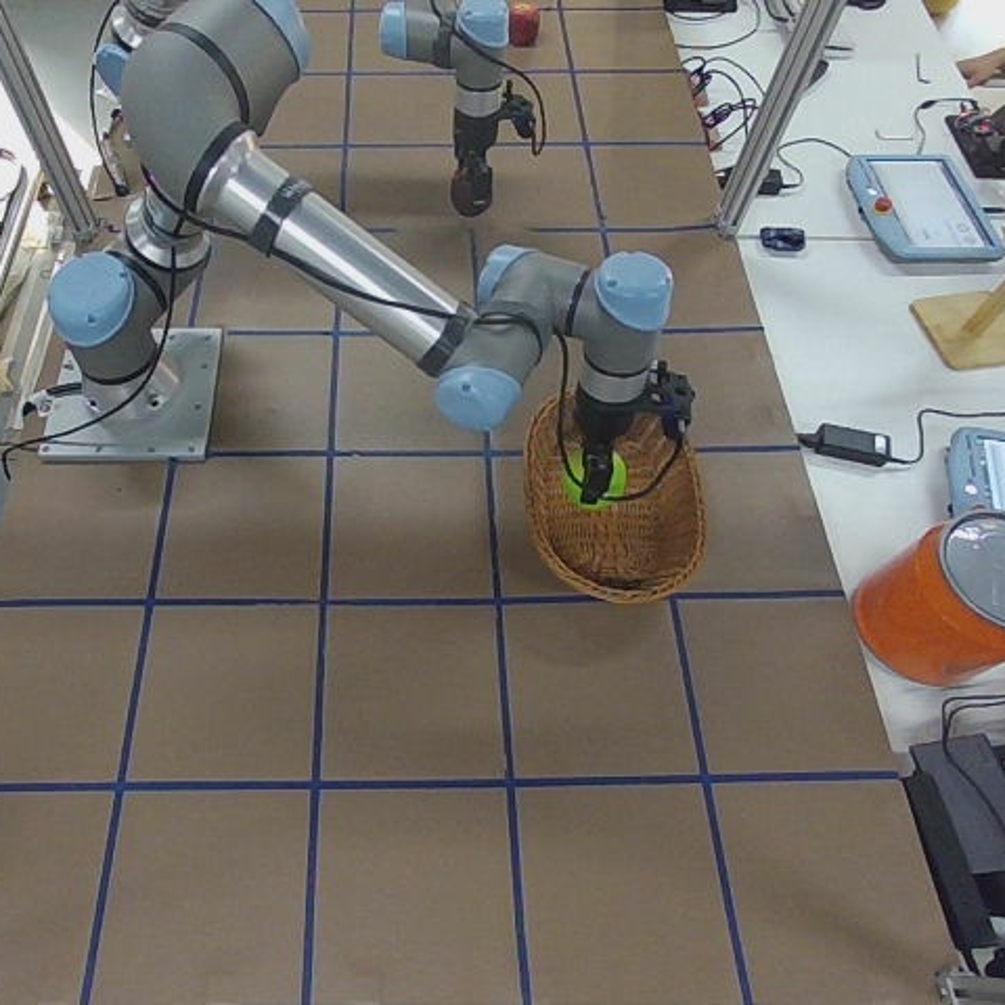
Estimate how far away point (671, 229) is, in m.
1.417
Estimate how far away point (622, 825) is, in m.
0.921
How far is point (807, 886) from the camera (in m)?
0.886
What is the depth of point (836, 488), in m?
1.233
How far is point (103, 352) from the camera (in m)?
1.062
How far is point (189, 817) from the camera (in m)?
0.930
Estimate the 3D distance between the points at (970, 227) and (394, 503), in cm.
125.1
